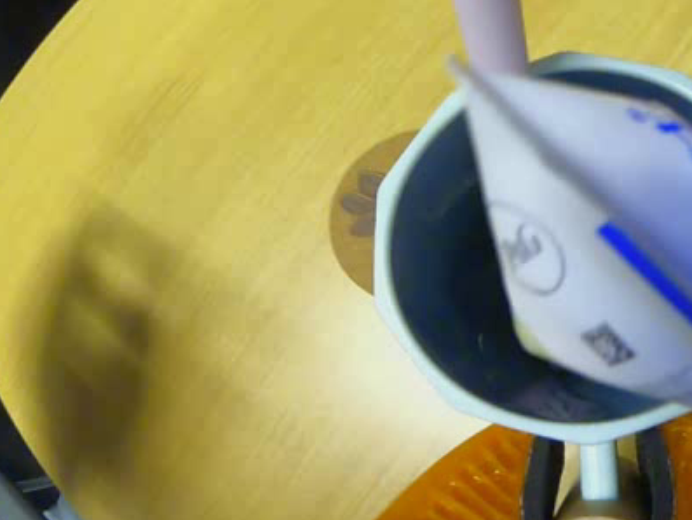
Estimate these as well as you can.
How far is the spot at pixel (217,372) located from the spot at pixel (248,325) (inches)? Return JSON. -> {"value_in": 1.2}
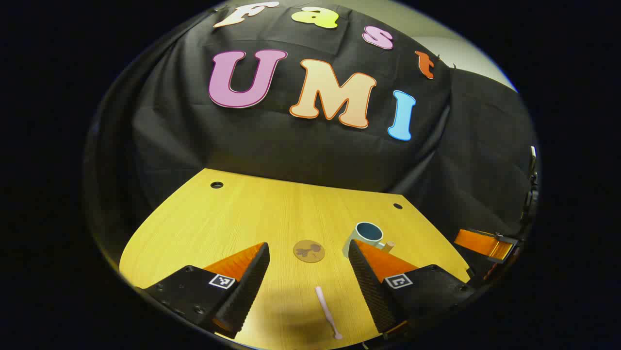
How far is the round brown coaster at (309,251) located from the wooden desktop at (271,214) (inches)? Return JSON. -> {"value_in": 7.1}
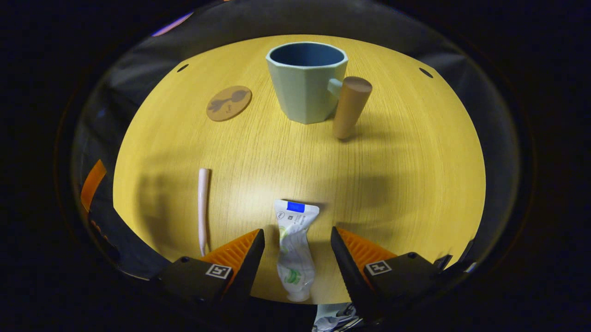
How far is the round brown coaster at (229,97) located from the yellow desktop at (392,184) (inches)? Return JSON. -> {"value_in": 11.1}
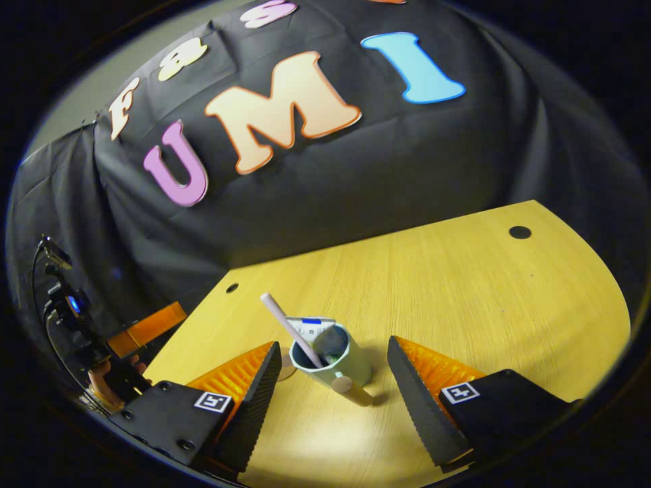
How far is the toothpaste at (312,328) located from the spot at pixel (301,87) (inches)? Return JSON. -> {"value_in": 22.1}
